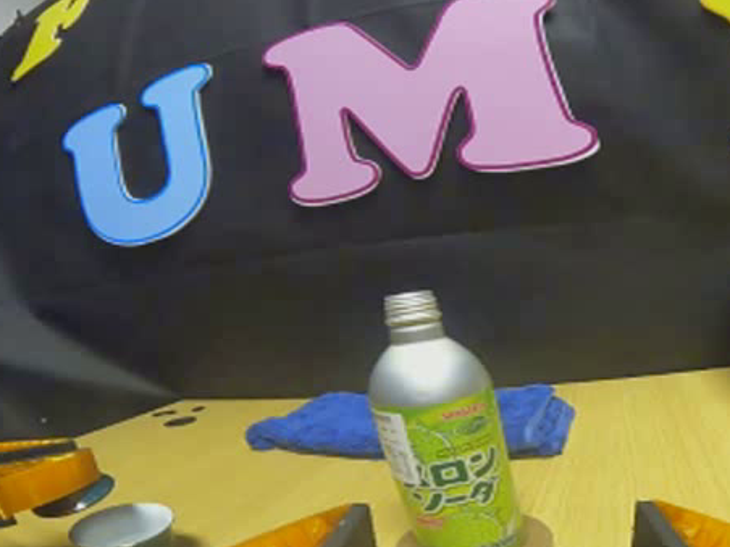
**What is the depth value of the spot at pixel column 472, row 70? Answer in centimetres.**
54.7 cm.

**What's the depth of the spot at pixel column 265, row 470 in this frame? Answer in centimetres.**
48.9 cm.

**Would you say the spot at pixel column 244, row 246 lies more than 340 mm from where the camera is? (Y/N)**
Y.

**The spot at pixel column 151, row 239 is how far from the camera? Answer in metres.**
0.712 m.

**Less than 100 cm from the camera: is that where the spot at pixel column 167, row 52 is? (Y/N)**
Y.

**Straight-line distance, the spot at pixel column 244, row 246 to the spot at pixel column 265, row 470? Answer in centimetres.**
33.8 cm.

